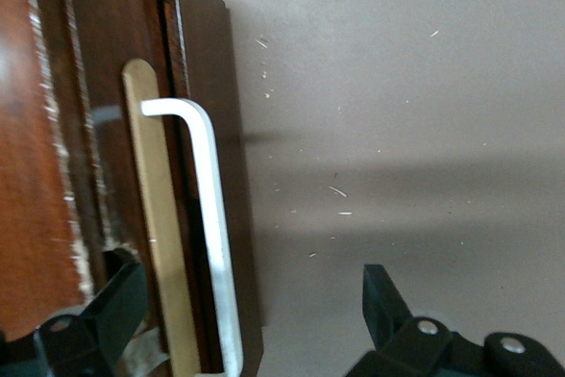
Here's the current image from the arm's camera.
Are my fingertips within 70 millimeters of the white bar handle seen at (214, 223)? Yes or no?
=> Yes
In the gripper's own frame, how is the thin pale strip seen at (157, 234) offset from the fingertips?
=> Left 38 millimeters, then up 22 millimeters, then forward 13 millimeters
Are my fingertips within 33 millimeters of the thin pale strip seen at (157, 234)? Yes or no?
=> No
